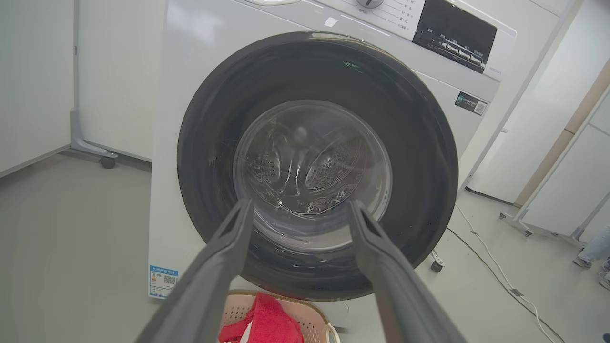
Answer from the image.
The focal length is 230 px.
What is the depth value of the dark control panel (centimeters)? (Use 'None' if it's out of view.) 35 cm
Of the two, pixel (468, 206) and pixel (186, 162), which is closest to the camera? Pixel (186, 162)
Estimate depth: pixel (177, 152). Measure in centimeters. 40 cm
